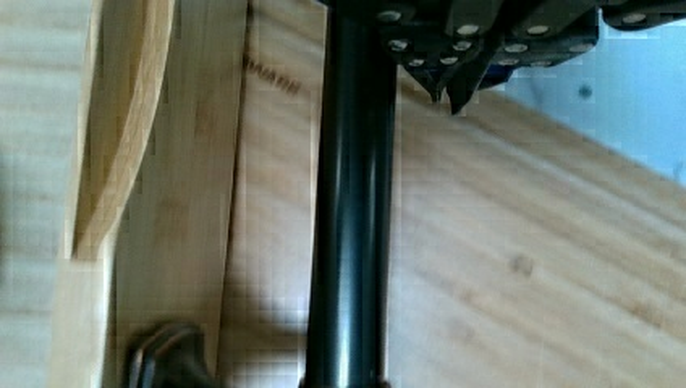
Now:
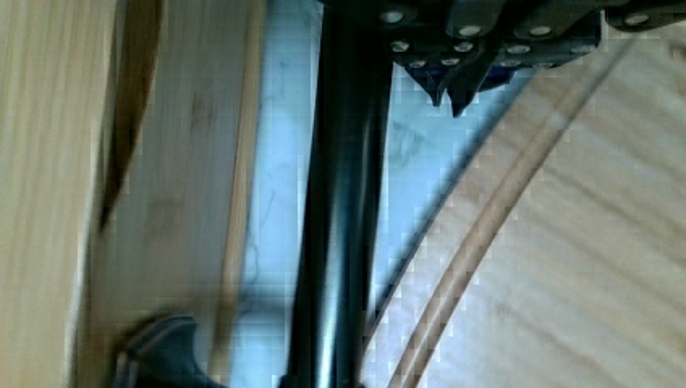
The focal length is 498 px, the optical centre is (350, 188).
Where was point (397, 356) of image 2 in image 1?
out of view
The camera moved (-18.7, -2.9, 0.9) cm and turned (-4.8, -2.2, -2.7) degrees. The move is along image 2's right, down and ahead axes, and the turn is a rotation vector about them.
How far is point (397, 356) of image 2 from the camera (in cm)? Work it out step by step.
Same point in image 1: out of view, so can't triangulate
Estimated depth ~ 20.3 cm
